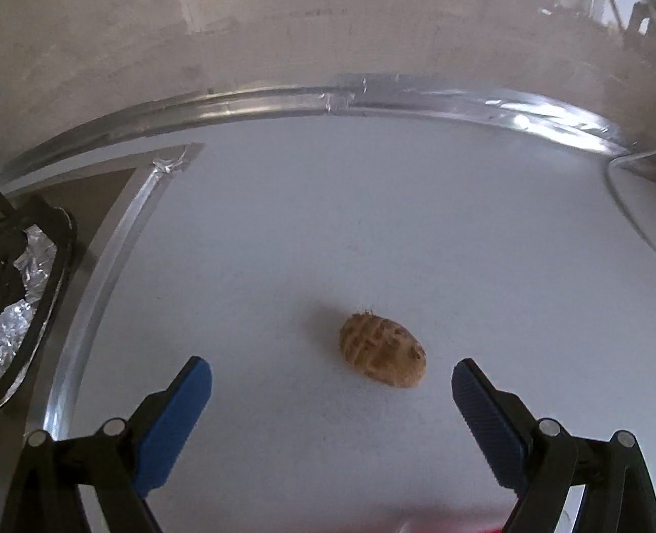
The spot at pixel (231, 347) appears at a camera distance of 15.6 centimeters.
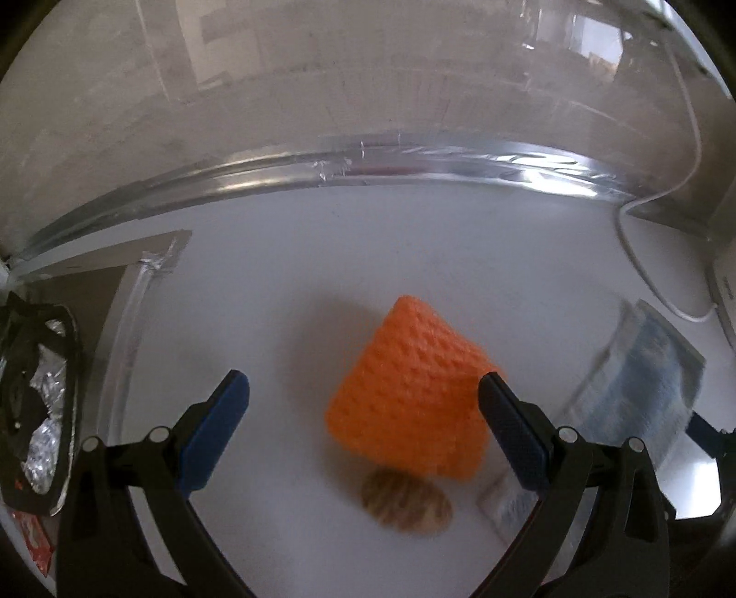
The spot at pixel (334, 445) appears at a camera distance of 12.4 centimeters.
